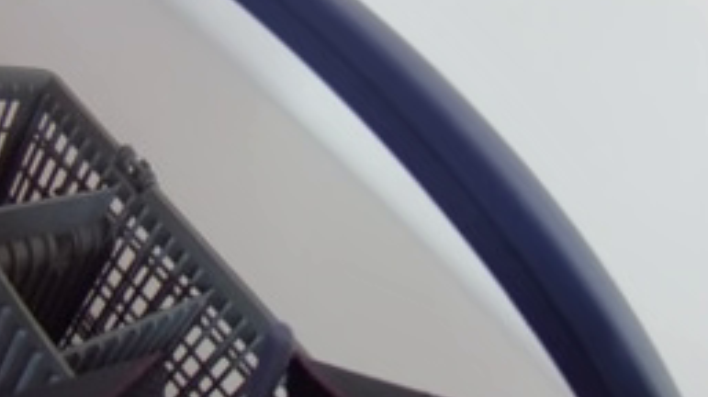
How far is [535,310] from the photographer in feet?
0.258

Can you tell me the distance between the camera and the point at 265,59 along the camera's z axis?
27.73 inches

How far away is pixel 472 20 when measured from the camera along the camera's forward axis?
1.978 ft

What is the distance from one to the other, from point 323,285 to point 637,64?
359mm

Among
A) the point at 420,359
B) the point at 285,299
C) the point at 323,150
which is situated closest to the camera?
the point at 285,299

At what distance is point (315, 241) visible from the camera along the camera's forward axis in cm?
50.8

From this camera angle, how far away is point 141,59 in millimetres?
568

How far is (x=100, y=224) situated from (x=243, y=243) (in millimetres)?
232

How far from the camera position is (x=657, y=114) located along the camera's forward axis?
0.543 metres

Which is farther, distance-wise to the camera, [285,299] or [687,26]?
[687,26]

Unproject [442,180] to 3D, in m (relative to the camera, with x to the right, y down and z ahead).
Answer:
(0.011, -0.002, 0.081)

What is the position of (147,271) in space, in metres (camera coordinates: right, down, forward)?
(-0.071, 0.025, 0.207)

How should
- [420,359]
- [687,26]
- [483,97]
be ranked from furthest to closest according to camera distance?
1. [483,97]
2. [687,26]
3. [420,359]

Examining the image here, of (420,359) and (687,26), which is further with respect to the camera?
(687,26)

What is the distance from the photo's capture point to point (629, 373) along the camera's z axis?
7.5 cm

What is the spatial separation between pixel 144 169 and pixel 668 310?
0.537 metres

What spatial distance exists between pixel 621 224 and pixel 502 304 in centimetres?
14.7

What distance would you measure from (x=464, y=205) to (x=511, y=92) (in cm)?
54.9

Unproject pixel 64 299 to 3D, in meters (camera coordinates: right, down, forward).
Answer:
(-0.104, 0.037, 0.208)

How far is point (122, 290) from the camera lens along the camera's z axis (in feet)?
0.696

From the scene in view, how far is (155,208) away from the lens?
206 millimetres

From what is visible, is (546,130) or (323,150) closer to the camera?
(546,130)

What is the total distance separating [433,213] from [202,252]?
465 millimetres
